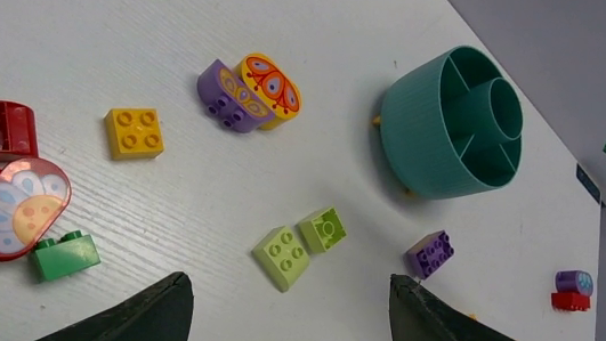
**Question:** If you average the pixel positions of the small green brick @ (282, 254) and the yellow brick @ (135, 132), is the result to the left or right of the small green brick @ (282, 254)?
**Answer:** left

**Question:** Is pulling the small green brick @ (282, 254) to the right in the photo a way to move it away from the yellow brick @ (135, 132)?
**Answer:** yes

